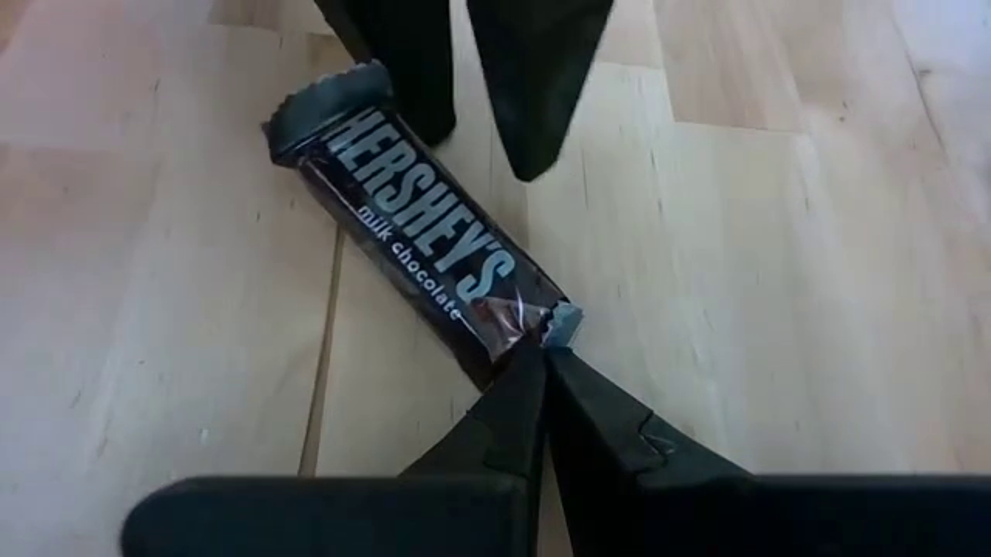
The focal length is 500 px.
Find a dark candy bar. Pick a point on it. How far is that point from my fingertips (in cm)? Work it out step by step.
Where the fingertips would meet: at (546, 371), depth ≈ 11.0 cm
Dark candy bar: at (469, 279), depth ≈ 9.6 cm
Forward = object depth − fingertip depth = 9.6 − 11.0 = -1.4 cm
Right of the fingertips ≈ -1.6 cm
Down from the fingertips ≈ -2.0 cm
Straight-line distance = √(forward² + right² + down²) = √((-1.4)² + (-1.6)² + (-2.0)²) = 2.9 cm
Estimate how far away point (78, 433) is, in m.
0.087
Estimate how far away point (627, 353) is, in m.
0.105
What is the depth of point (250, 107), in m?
0.114
